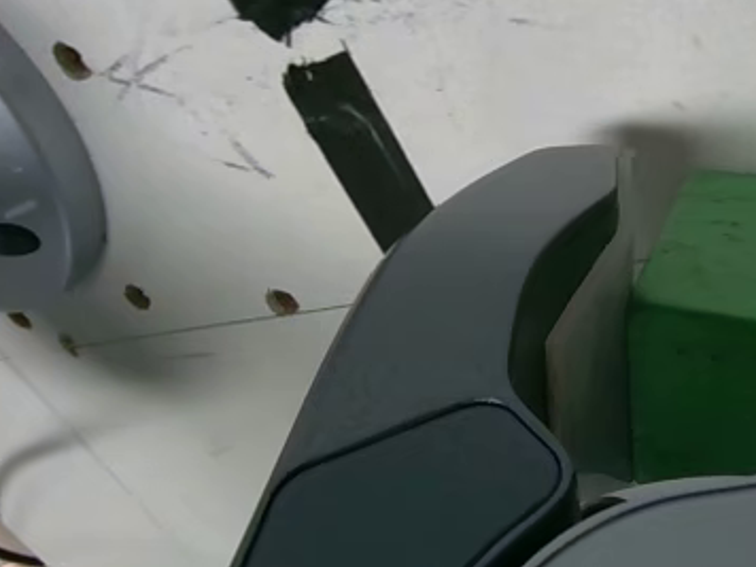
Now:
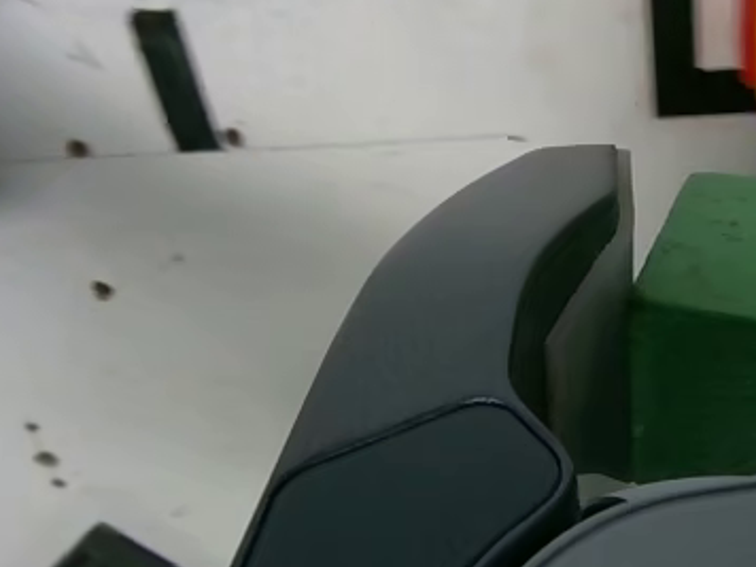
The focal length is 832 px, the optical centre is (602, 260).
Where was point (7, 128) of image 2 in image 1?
[192, 281]
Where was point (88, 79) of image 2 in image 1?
[261, 196]
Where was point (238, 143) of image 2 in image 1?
hidden
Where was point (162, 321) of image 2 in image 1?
hidden
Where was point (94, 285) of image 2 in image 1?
hidden
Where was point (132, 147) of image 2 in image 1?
[347, 292]
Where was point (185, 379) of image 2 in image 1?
out of view
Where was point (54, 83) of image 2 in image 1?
[222, 210]
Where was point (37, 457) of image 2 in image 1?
out of view
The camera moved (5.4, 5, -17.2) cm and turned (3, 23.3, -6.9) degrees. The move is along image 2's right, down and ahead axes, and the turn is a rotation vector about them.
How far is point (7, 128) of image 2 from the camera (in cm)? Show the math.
Same point in image 1: (192, 281)
Lens distortion: too large to triangulate
Depth ≈ 32.8 cm
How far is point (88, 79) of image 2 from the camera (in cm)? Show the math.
Same point in image 1: (261, 196)
Lens distortion: small
Corrected for the turn = (261, 196) rotated by (-3, -23.3, 6.9) degrees = (-230, 149)
Shift in x = -230 − 88 = -318 px
Pixels from centre = -230 − 602 = -832 px
Depth = (focal length × move right − pixels from centre × move ahead) / shift = (832 × 5.4 − (-832) × (-17.2)) / (-318) = (4492.8 − 14310.4) / (-318) = -9817.6 / (-318) = 30.9 cm
